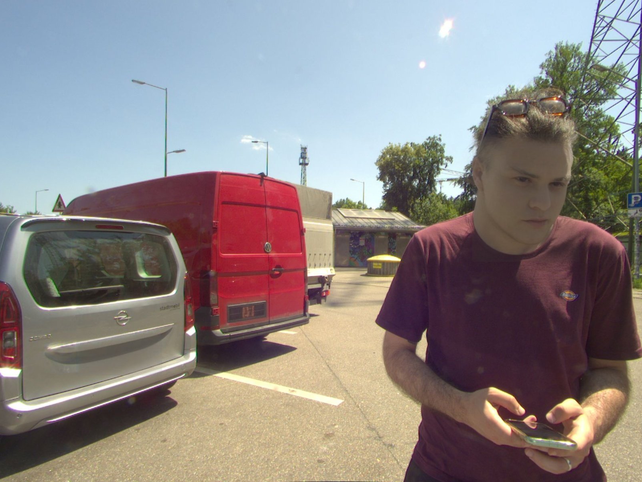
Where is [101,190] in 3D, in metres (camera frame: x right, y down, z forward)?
(-3.99, -0.86, 6.98)

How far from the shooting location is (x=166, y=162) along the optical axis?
27411mm

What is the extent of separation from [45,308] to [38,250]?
16.2 inches

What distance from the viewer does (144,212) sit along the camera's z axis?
5.85 m

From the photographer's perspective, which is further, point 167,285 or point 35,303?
point 167,285

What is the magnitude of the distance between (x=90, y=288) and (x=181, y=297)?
2.77ft

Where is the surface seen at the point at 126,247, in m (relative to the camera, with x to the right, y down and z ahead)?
(-2.11, 0.06, 4.14)

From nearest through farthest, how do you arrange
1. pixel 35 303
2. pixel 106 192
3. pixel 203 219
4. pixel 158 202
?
pixel 35 303, pixel 203 219, pixel 158 202, pixel 106 192

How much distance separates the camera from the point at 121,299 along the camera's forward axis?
3314 millimetres

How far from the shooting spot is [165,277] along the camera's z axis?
3.90m

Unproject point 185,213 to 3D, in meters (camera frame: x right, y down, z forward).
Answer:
(-1.90, -0.35, 5.26)

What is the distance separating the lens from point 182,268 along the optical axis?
3975mm

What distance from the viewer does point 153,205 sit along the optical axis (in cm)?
571

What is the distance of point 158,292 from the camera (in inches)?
145

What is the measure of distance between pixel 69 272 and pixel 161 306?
81 cm

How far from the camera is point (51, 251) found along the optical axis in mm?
3147

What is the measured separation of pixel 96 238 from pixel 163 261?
0.76 meters

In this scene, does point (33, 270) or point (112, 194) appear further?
point (112, 194)

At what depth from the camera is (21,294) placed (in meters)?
2.77

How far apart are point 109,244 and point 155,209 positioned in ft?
8.17

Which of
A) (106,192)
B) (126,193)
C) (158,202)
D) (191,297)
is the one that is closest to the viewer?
(191,297)

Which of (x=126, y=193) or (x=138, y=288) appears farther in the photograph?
(x=126, y=193)

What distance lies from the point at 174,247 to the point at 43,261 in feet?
3.53
